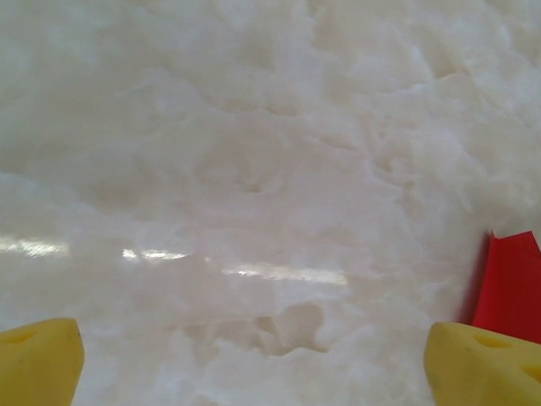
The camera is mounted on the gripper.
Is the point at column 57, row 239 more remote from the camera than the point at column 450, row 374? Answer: yes
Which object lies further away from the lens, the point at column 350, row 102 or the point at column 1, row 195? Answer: the point at column 350, row 102
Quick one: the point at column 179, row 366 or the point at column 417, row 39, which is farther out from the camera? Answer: the point at column 417, row 39
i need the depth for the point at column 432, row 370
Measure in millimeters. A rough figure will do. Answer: 94 mm
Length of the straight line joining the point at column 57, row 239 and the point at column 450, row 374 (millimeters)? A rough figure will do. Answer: 160 mm
